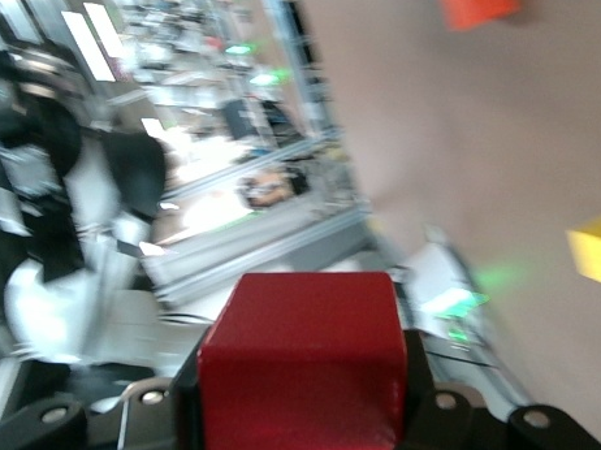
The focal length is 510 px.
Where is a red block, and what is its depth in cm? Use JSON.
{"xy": [303, 351], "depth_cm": 11.6}
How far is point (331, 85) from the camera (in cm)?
147.6
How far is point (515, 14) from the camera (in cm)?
50.7
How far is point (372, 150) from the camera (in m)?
1.297
